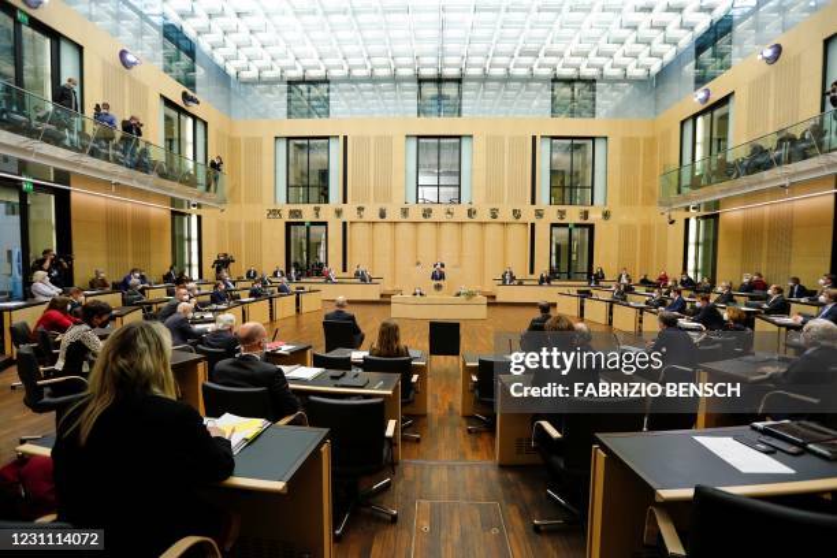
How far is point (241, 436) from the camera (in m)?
2.158
